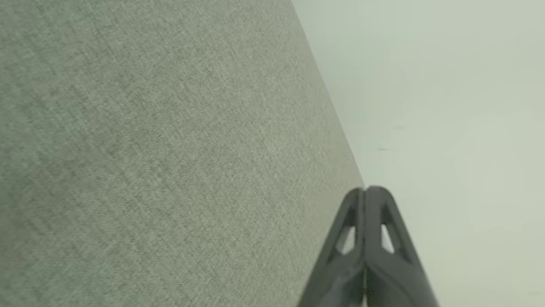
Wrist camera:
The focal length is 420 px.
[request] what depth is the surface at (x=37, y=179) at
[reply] about 0.16m
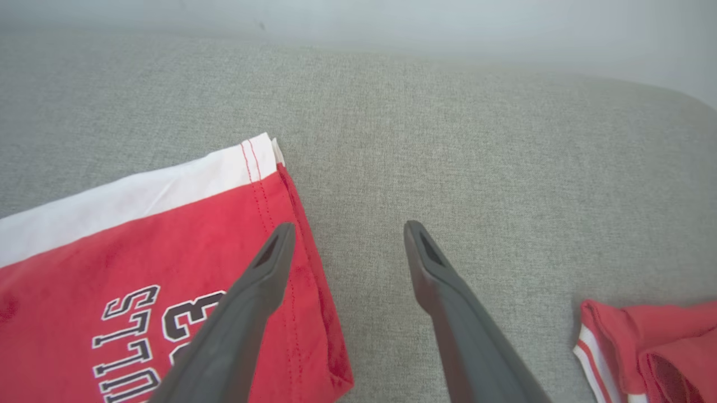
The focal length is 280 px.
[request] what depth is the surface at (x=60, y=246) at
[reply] about 0.14m
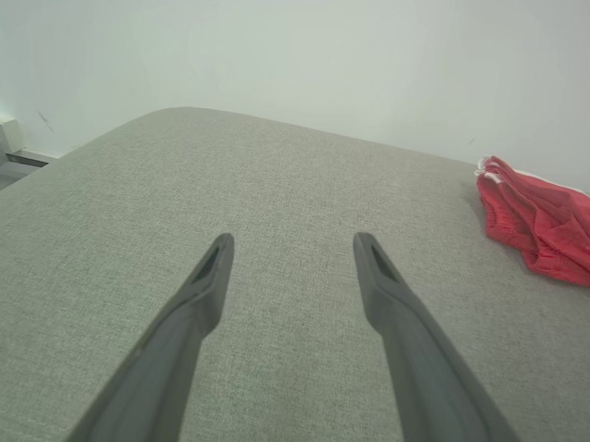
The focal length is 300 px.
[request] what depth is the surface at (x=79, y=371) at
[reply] about 0.17m
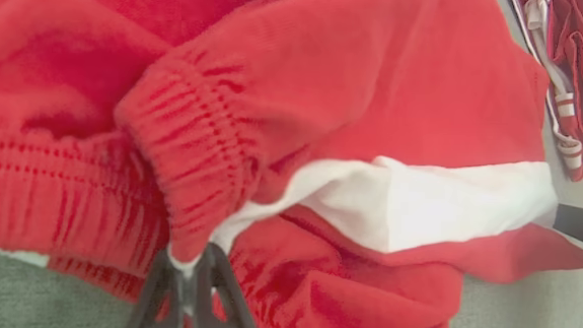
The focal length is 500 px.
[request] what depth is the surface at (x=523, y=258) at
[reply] about 0.27m
